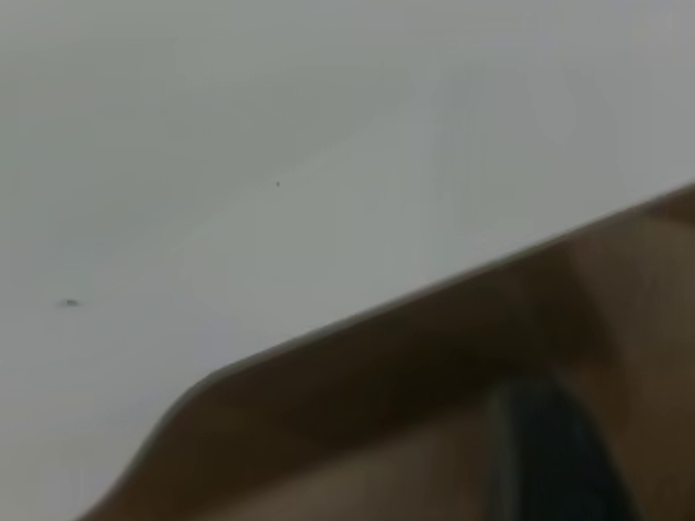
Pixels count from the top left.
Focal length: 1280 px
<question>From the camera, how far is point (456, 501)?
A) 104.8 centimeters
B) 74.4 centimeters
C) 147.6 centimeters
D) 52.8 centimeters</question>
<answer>A</answer>
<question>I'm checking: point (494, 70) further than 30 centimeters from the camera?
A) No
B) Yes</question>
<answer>B</answer>
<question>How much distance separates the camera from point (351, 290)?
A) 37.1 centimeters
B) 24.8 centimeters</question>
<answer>A</answer>
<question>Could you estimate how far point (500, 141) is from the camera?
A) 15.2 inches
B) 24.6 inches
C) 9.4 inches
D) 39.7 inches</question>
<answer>A</answer>
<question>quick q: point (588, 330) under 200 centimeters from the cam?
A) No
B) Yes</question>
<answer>B</answer>
